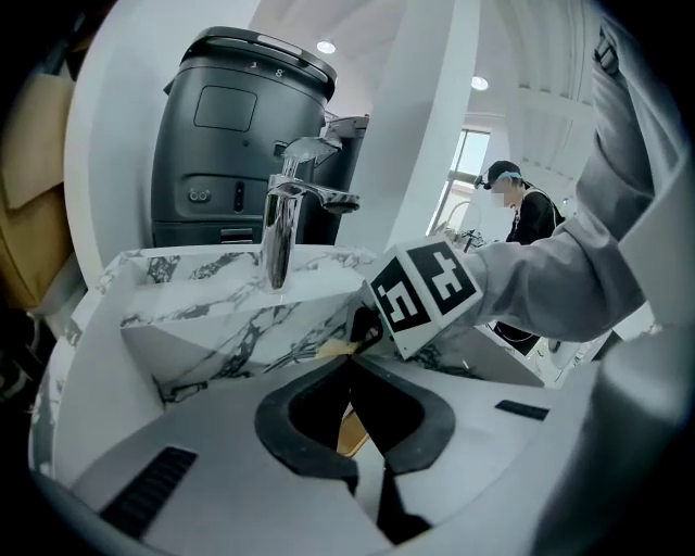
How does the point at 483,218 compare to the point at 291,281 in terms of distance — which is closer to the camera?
the point at 291,281

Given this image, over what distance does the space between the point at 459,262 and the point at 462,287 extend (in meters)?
0.024

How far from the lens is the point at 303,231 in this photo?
0.662 metres

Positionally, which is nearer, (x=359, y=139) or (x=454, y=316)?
(x=454, y=316)

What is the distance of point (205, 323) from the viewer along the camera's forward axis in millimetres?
146

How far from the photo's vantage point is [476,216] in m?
3.918

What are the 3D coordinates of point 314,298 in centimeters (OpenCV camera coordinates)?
(-4.6, 3.1, 23.3)

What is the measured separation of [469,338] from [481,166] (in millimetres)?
6066

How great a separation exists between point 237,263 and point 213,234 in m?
0.341

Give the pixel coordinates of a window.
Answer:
(469, 164)

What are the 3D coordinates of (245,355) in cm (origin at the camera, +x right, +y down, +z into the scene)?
(-14.7, 11.7, 20.6)

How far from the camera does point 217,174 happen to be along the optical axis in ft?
1.138

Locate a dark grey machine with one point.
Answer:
[234, 131]

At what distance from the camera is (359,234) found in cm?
54.7

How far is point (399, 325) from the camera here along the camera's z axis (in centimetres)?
13.1

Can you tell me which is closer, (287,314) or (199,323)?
(199,323)

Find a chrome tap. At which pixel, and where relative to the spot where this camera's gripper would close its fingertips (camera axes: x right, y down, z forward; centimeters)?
(280, 234), offset (-8.6, -10.5, 7.5)

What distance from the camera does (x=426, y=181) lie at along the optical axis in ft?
1.375

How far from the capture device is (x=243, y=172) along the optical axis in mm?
390

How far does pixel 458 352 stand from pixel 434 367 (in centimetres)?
5.6
